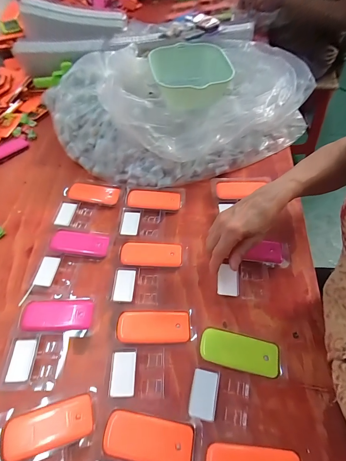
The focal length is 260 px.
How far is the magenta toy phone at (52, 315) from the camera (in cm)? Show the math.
Opposite edges: (21, 317), (92, 314)
Real size across the view ≈ 11.0 cm
Size in pixels = √((92 - 21)² + (317 - 314)²) = 71 px
Distance = focal length · real size / size in pixels = 260 · 11.0 / 71 = 40.3 cm
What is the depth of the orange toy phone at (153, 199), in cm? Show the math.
Opposite edges: (127, 198), (180, 202)
Real size across the view ≈ 10.9 cm
Size in pixels = √((180 - 127)² + (202 - 198)²) = 53 px
Distance = focal length · real size / size in pixels = 260 · 10.9 / 53 = 53.5 cm
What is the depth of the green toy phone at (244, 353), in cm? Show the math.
Opposite edges: (200, 343), (279, 362)
Real size across the view ≈ 11.3 cm
Size in pixels = √((279 - 200)² + (362 - 343)²) = 81 px
Distance = focal length · real size / size in pixels = 260 · 11.3 / 81 = 36.3 cm
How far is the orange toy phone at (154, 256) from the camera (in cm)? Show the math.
Opposite edges: (119, 254), (181, 256)
Real size across the view ≈ 10.9 cm
Size in pixels = √((181 - 119)² + (256 - 254)²) = 62 px
Distance = focal length · real size / size in pixels = 260 · 10.9 / 62 = 45.7 cm
